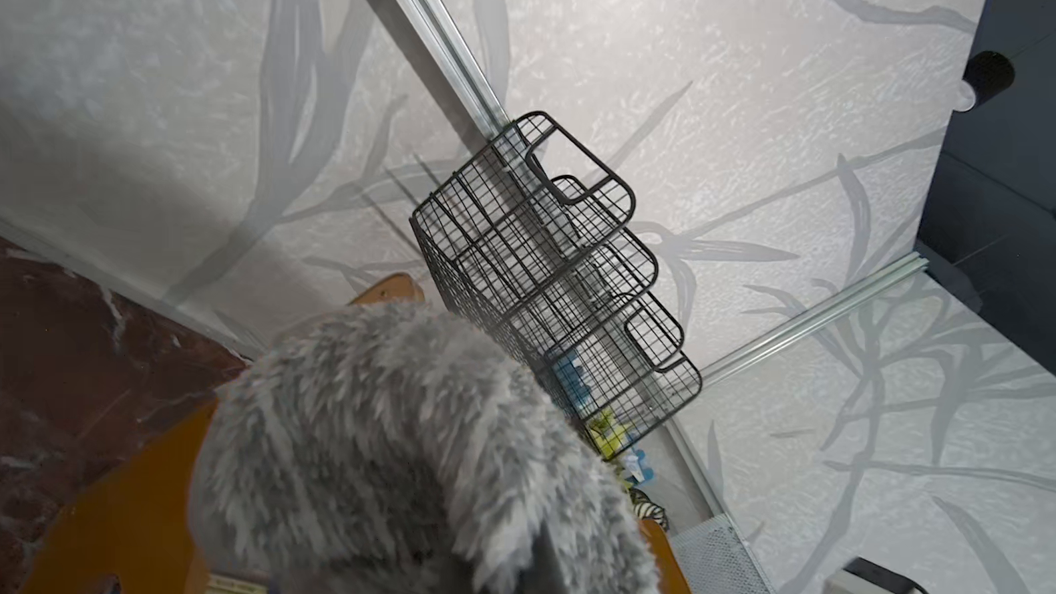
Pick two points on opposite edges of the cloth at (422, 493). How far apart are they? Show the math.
True size ≈ 9.6 cm
Endpoints: (191, 493), (624, 493)
Apparent size = 624 - 191 = 433 px
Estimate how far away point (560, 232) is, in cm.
54.2
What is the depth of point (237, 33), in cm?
35.6
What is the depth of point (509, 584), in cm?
7.0
